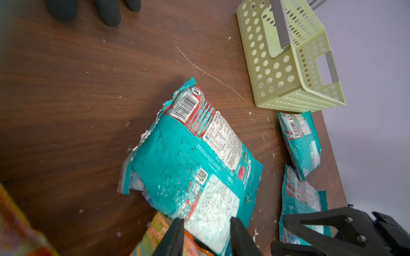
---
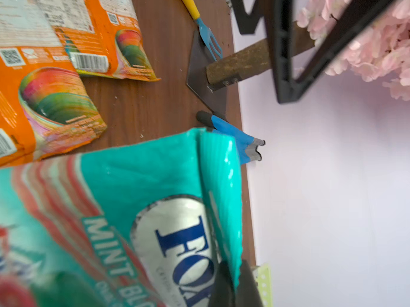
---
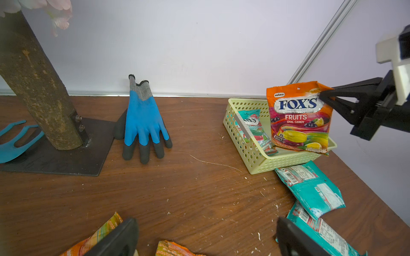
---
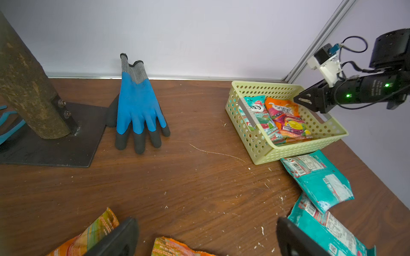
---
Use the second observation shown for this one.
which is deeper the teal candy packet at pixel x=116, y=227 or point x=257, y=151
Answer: Point x=257, y=151.
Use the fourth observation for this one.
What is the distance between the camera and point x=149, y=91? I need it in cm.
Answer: ~36.8 cm.
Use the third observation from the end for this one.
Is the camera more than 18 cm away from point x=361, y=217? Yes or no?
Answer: Yes.
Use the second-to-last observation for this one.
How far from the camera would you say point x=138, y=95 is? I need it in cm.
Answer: ~39.7 cm.
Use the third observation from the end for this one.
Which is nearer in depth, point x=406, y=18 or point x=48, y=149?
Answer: Point x=48, y=149.
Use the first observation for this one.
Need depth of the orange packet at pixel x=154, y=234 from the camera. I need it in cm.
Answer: ~11.1 cm.
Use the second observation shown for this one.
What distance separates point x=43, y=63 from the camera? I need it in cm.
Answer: ~20.4 cm.
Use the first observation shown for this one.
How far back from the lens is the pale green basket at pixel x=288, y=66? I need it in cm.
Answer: ~21.3 cm.
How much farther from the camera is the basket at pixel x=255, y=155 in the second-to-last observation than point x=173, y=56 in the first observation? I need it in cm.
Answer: 16.2 cm.
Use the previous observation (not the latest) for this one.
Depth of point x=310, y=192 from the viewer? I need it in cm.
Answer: ~35.6 cm.
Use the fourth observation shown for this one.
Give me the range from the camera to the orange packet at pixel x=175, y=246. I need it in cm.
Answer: ~21.3 cm.
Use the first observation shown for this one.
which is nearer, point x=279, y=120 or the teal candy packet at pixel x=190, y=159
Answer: The teal candy packet at pixel x=190, y=159.
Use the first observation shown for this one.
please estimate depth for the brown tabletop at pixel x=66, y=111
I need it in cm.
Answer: ~11.3 cm.
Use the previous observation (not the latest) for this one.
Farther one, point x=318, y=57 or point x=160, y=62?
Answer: Point x=318, y=57.
